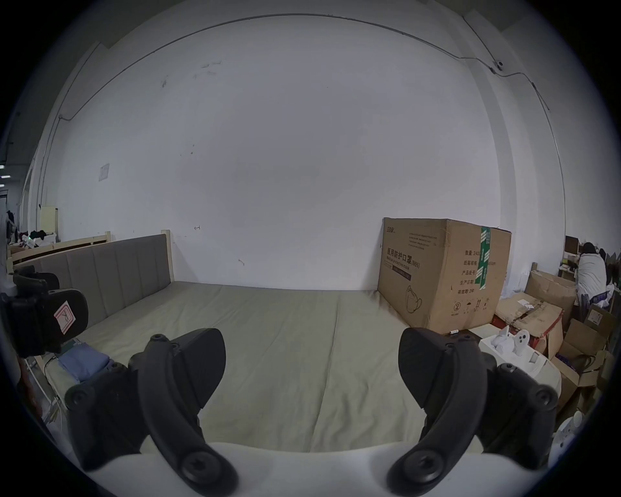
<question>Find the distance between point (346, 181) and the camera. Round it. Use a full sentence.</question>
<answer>The range from the camera to point (346, 181) is 109 cm.</answer>
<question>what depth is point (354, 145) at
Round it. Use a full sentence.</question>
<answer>Along the camera's viewing axis, point (354, 145) is 105 cm out.</answer>
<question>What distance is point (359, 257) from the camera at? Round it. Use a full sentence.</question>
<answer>The distance from the camera to point (359, 257) is 117 cm.</answer>
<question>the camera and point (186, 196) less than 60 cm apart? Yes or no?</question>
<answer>No</answer>
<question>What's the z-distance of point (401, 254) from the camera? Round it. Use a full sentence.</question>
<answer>The distance from the camera to point (401, 254) is 91 cm.</answer>
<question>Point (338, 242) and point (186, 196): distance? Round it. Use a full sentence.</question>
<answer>The actual distance between point (338, 242) and point (186, 196) is close to 110 cm.</answer>
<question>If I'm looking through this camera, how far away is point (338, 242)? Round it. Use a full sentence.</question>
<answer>Point (338, 242) has a depth from the camera of 115 cm.</answer>
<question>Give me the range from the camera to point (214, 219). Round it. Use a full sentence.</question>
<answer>The estimated depth of point (214, 219) from the camera is 110 cm.</answer>
